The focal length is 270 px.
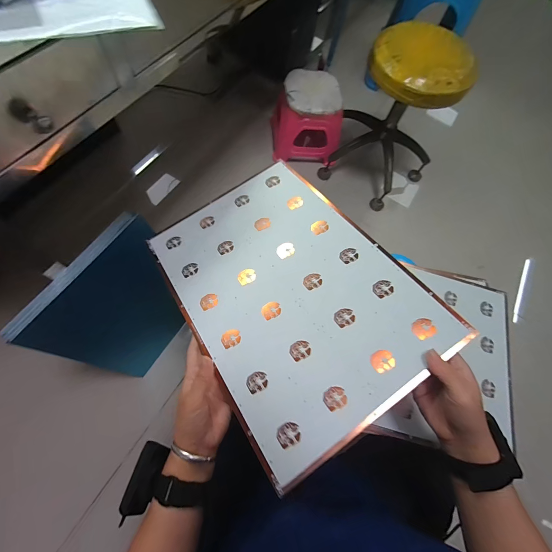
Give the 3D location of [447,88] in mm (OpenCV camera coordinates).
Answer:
(470, -515, 747)

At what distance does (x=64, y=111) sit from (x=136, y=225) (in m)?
0.236

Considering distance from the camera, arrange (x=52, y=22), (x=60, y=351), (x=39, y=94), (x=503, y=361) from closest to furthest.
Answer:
(x=52, y=22) < (x=39, y=94) < (x=503, y=361) < (x=60, y=351)

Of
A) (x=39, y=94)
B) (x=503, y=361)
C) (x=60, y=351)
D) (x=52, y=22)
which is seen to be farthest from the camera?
(x=60, y=351)

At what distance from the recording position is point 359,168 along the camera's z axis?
3.662 feet

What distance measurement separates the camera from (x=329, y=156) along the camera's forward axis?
1.102 metres

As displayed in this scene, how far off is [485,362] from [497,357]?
0.022 meters

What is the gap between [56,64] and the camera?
1.062 ft

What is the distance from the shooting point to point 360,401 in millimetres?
317

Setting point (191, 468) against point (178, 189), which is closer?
point (191, 468)

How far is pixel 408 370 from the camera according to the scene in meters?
0.319

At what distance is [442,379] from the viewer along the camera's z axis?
12.13 inches

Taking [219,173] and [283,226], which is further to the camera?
[219,173]

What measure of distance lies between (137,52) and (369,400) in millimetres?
579

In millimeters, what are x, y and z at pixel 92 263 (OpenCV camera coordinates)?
(-350, -23, 518)

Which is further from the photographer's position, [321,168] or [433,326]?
[321,168]

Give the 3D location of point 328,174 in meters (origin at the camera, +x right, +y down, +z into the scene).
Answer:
(0.220, -0.423, 1.134)

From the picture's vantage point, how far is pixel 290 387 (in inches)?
13.25

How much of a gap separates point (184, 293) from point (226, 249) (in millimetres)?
96

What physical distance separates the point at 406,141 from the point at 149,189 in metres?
1.019

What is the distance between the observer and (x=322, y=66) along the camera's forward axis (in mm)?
1060

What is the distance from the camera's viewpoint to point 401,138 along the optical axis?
105.6 cm

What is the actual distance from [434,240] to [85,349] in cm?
142.4
